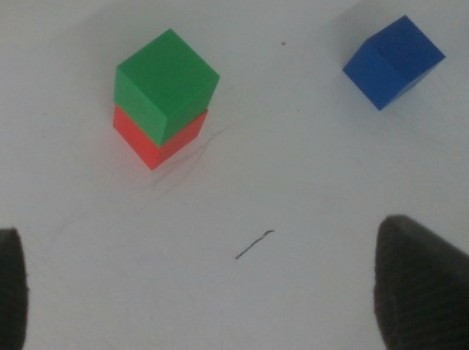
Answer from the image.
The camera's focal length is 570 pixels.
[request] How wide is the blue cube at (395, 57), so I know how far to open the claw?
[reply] 0.070 m
